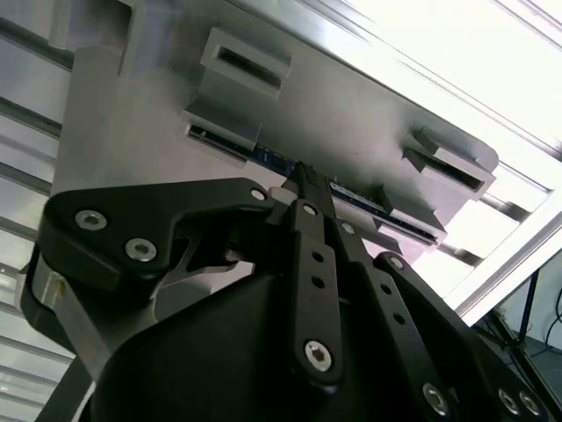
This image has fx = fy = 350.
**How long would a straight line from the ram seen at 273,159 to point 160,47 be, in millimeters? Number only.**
71

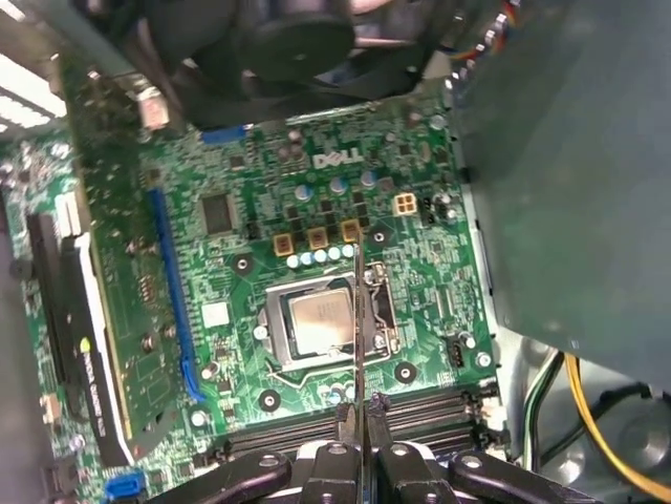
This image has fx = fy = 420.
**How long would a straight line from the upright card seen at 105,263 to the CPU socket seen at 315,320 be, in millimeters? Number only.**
104

